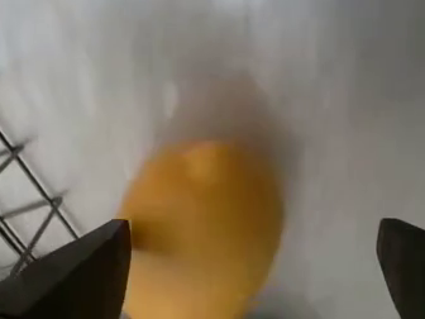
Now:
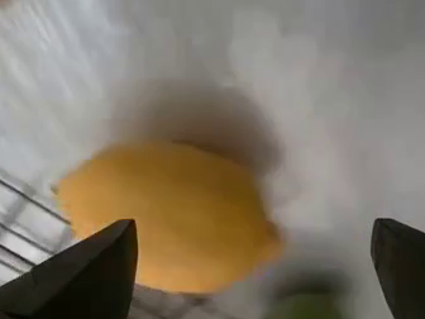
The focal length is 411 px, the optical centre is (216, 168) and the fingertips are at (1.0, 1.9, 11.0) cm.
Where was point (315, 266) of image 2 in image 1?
[281, 317]
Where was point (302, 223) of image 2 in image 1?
[284, 273]
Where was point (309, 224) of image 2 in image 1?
[289, 275]
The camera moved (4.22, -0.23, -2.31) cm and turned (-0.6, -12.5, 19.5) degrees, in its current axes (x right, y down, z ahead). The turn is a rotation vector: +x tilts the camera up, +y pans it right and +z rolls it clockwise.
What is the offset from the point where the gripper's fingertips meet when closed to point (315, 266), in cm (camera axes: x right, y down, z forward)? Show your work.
In image 1: (281, 317)
Lens distortion: small
Without the rotation = (281, 317) rotated by (0.6, 12.5, -19.5) degrees = (426, 275)
Shift in x = 426 − 315 = 111 px
Pixels from centre = 426 − 216 = 210 px
Depth = (focal length × move right − pixels from centre × move ahead) / shift = (411 × 4.22 − 210 × (-2.31)) / 111 = (1734.42 − (-485.1)) / 111 = 2219.52 / 111 = 20.0 cm
Right of the camera = (x − centre x) × depth / focal length = (315 − 216) × 20.0 / 411 = 4.8 cm
Down from the camera = (y − centre y) × depth / focal length = (266 − 168) × 20.0 / 411 = 4.8 cm
Offset = (right, down, depth) − fingertips = (4.8, 4.8, 20.0) − (1.0, 1.9, 11.0) = (3.8, 2.9, 9.0) cm
If I closed now, would that point be between the fingertips? no
